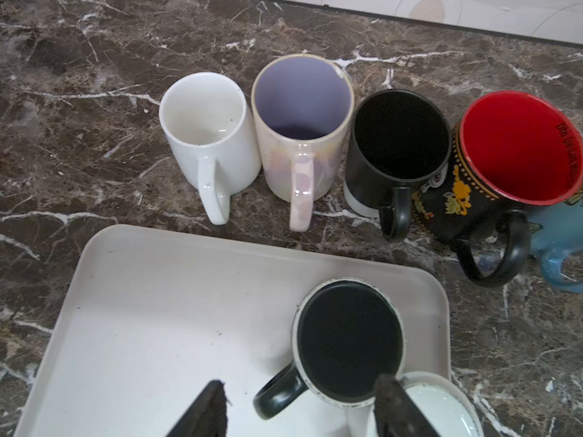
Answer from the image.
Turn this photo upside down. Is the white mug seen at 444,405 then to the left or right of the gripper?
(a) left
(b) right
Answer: a
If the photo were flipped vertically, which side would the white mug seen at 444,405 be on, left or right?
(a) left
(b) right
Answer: b
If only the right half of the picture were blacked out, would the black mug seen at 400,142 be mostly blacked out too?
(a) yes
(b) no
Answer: a
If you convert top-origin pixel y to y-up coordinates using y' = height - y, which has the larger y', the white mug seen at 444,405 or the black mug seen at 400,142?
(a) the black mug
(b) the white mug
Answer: a
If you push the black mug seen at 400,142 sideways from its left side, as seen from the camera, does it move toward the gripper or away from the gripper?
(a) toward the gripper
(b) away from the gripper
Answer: b
